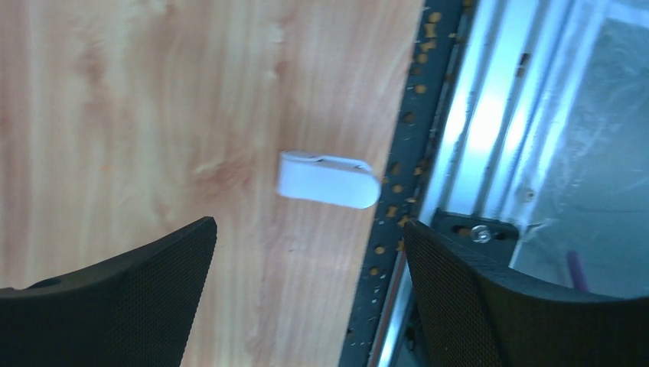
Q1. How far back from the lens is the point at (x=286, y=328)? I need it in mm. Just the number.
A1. 268

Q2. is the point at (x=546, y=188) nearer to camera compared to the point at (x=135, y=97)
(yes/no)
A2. No.

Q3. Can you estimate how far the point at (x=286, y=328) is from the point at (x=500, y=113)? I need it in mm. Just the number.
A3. 235

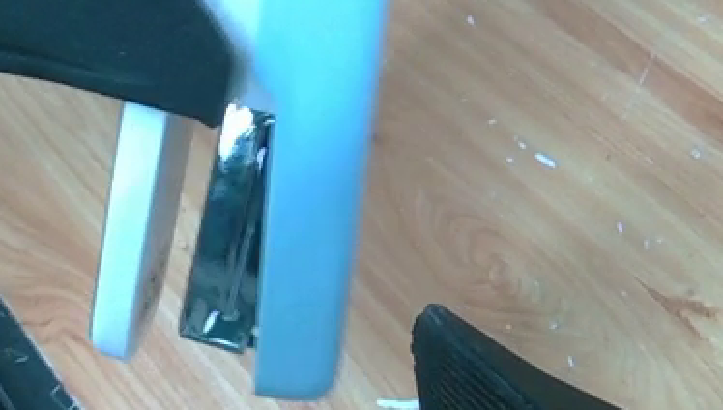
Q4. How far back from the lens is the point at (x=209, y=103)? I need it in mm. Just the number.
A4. 132

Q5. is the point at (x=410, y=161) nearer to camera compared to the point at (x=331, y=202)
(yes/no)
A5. No.

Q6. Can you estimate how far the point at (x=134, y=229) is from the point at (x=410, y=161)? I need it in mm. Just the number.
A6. 217

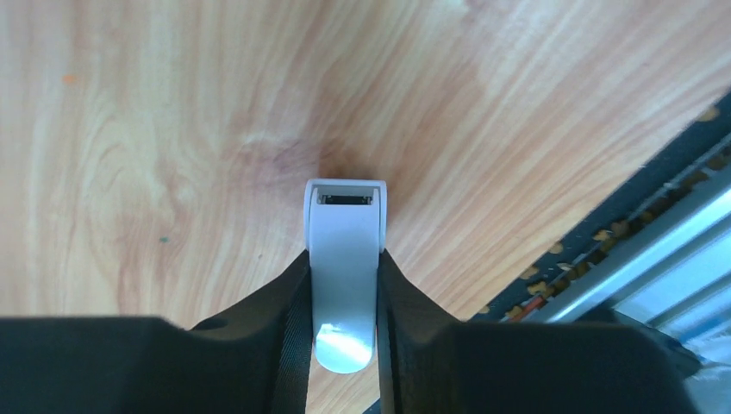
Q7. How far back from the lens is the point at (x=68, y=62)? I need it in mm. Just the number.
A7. 125

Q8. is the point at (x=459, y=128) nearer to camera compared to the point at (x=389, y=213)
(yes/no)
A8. Yes.

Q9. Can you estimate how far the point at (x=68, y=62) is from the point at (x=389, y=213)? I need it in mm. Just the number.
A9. 126

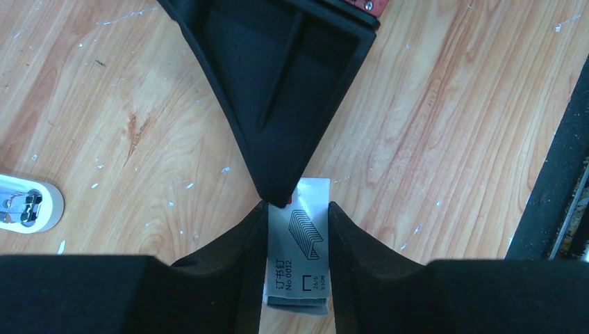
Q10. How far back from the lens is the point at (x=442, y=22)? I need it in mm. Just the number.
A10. 159

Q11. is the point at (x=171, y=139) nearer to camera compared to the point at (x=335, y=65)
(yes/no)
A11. No.

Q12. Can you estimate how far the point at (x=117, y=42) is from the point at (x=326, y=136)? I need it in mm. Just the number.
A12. 133

